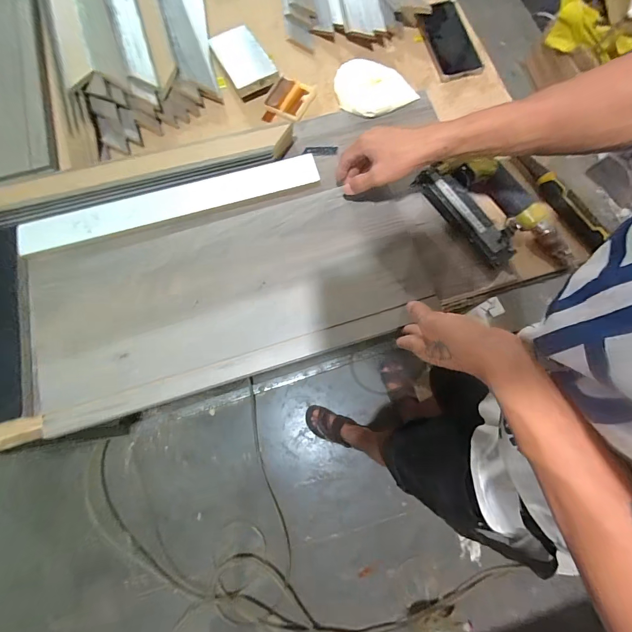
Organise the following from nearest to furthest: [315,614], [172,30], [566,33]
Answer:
1. [172,30]
2. [315,614]
3. [566,33]

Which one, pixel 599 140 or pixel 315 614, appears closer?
pixel 599 140

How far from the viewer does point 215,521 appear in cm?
114.4

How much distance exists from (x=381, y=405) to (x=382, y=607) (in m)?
0.625

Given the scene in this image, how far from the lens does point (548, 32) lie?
4.604 ft

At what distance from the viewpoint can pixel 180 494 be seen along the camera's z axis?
3.763 ft

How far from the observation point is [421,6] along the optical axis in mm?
602

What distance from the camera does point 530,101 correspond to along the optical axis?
34.7 cm

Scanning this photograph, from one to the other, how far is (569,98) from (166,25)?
646 millimetres

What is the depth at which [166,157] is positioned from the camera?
18.99 inches

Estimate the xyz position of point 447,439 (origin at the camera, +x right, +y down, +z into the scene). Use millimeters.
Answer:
(215, 203, 548)

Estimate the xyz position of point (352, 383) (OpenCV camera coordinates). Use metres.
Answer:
(0.138, 0.258, 1.278)

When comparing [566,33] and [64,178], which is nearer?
[64,178]

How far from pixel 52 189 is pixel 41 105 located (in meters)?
0.208

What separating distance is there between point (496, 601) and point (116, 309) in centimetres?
136.5

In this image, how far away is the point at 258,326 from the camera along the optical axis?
449mm

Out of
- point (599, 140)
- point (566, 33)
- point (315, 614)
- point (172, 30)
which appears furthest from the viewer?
point (566, 33)

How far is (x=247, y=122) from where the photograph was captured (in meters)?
0.583

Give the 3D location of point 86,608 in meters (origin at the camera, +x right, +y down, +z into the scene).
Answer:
(-0.717, 0.911, 1.041)

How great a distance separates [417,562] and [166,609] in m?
0.871

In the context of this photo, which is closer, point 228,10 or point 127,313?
point 127,313

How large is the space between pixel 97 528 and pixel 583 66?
8.596 ft

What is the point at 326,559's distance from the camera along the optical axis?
111.0 centimetres
